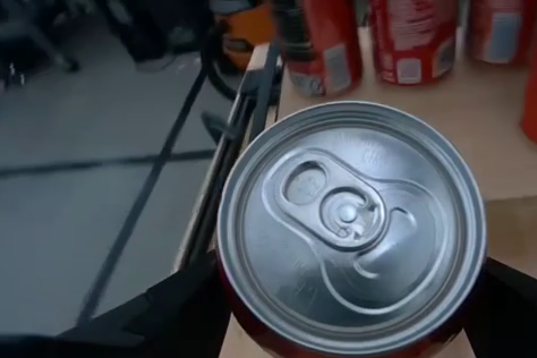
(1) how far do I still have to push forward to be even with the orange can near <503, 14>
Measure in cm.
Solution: About 17.9cm
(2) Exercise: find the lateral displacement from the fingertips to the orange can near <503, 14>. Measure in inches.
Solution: Right: 4.7in
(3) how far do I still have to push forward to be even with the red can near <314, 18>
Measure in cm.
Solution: About 18.9cm
